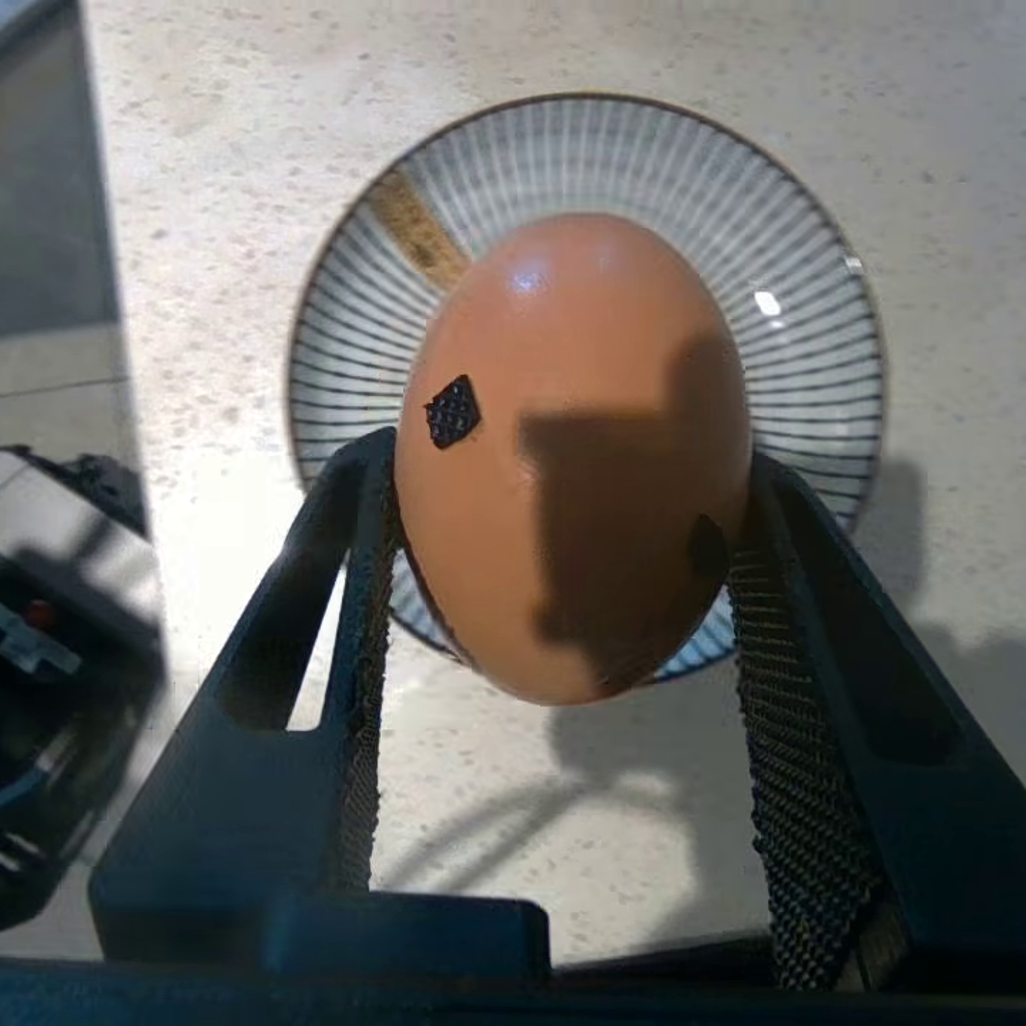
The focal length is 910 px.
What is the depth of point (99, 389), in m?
1.123
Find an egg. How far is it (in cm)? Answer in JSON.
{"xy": [574, 456], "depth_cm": 9.5}
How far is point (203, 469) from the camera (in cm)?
31.3
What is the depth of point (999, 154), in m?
0.296
